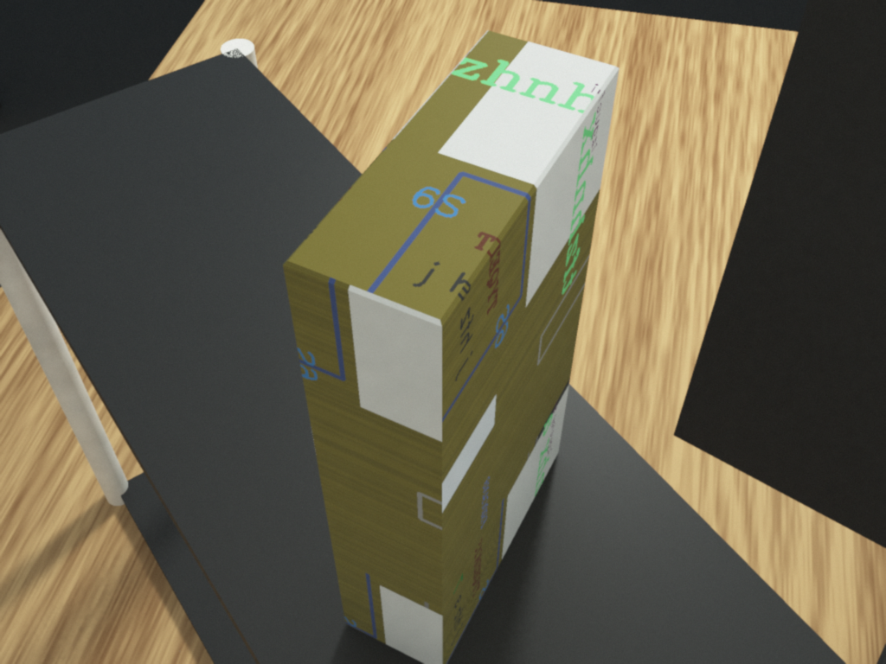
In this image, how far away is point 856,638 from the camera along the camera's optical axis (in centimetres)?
65.3

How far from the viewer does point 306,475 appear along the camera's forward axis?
35.9cm

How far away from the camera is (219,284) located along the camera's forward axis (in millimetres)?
423

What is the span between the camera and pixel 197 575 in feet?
2.198

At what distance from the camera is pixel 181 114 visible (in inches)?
19.69

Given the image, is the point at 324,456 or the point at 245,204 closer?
the point at 324,456

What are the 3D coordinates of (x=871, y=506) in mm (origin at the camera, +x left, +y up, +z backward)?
(-247, -101, -567)

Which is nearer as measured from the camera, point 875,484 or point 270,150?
point 270,150

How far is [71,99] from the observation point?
2130mm

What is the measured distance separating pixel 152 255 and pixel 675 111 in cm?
72.5

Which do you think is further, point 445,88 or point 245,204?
point 245,204

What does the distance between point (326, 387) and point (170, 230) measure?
9.86 inches

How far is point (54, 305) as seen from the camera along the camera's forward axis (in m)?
0.414

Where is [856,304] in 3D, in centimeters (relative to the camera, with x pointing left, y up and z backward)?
(-20.3, 1.3, -48.4)

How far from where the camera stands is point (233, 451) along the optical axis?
1.202 ft

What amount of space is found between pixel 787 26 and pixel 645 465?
7.303 ft

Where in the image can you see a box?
[450, 333]

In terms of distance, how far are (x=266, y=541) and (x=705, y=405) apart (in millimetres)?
340
